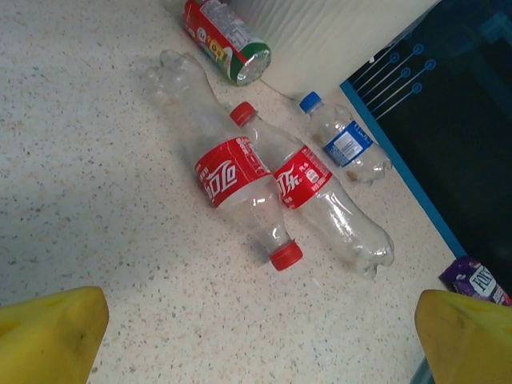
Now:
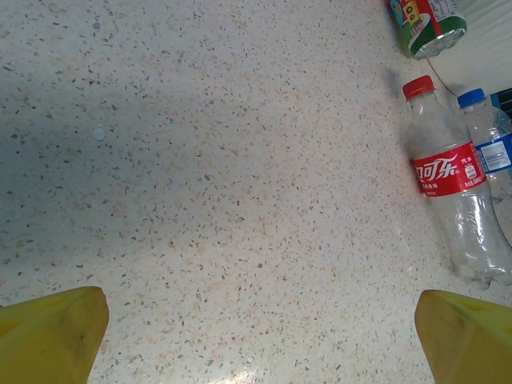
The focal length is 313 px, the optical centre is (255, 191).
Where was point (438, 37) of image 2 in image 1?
[245, 64]
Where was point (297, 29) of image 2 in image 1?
[92, 106]
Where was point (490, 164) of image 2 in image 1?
[347, 154]
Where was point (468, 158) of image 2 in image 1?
[305, 164]
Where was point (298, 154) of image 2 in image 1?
[121, 230]
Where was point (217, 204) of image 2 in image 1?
hidden
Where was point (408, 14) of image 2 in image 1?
[215, 52]
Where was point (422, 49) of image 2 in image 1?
[239, 77]
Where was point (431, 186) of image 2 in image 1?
[288, 200]
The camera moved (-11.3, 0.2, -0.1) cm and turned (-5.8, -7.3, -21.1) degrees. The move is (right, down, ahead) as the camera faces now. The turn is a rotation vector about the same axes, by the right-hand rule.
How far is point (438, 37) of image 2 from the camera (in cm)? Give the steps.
Match in image 1: (245, 64)
Lens distortion: small
With the camera's turn undone = (245, 64) rotated by (5.8, 7.3, 21.1) degrees = (340, 37)
Parallax in x = 340 - 438 = -98 px
Pixels from centre = 340 - 255 = 85 px
Depth = (focal length × move right - pixels from centre × move ahead) / parallax = (313 × (-11.3) - 85 × (-0.1)) / (-98) = (-3536.9 - (-8.5)) / (-98) = -3528.4 / (-98) = 36.0 cm
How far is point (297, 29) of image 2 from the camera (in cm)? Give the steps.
Match in image 1: (92, 106)
Lens distortion: small
With the camera's turn undone = (92, 106) rotated by (5.8, 7.3, 21.1) degrees = (179, 30)
Parallax in x = 179 - 297 = -118 px
Pixels from centre = 179 - 255 = -76 px
Depth = (focal length × move right - pixels from centre × move ahead) / parallax = (313 × (-11.3) - (-76) × (-0.1)) / (-118) = (-3536.9 - 7.6) / (-118) = -3544.5 / (-118) = 30.0 cm
